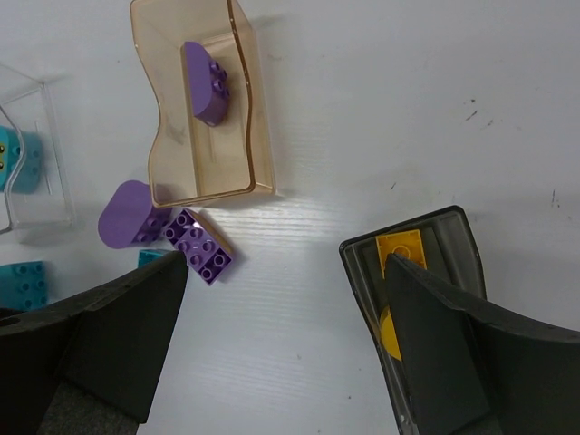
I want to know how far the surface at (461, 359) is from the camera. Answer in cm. Somewhere near 7.9cm.
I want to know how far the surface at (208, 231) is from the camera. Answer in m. 0.301m or so.
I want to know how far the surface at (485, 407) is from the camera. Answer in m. About 0.069m.
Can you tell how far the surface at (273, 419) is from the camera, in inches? Looks like 11.8in.
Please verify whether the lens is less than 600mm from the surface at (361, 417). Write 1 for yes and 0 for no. 1
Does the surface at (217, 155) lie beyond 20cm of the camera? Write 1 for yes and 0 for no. 1
